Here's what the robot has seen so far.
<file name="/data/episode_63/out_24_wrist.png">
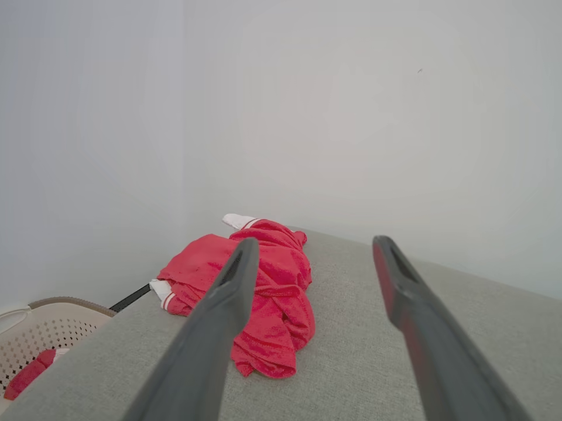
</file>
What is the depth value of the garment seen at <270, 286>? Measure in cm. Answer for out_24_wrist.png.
29.6

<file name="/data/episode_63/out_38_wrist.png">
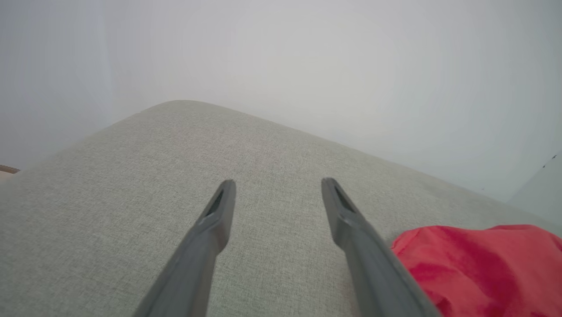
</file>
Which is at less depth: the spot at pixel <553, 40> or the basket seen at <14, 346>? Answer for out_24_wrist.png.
spot at pixel <553, 40>

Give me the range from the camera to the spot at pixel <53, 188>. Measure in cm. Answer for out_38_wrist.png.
23.1

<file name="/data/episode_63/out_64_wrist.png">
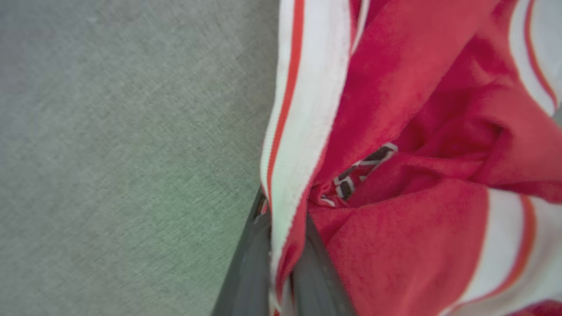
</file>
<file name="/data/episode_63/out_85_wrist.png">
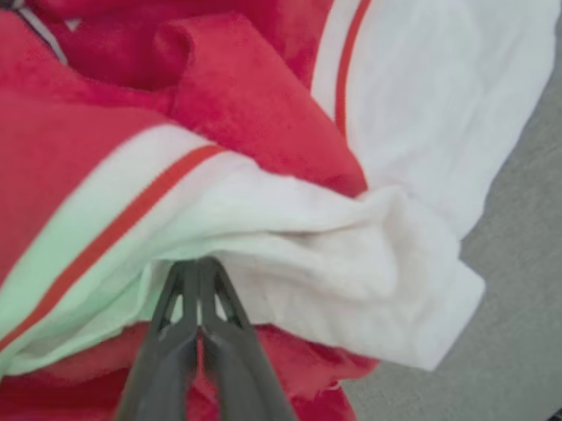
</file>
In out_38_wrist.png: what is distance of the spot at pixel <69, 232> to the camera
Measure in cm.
19.6

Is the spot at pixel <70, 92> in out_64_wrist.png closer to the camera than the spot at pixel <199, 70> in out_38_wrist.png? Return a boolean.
true

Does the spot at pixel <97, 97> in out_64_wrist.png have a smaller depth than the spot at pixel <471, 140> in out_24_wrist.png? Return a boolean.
true

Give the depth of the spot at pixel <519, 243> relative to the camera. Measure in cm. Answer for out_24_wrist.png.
54.3

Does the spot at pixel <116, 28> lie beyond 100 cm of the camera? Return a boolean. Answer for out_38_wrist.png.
false

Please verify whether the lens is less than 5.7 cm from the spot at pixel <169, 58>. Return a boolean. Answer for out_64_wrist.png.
false

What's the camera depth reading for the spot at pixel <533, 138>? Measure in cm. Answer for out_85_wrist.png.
17.0

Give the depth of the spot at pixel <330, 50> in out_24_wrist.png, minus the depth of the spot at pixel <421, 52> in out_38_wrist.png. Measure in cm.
7.6

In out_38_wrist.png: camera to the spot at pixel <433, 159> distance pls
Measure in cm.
62.8

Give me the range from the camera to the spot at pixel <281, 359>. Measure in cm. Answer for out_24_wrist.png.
26.6

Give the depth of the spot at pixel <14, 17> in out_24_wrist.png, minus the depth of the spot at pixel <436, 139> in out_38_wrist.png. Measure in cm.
-11.9

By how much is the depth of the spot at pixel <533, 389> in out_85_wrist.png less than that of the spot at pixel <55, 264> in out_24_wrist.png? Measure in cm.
45.3

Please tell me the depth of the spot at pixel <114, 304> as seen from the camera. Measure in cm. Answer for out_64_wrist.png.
11.5

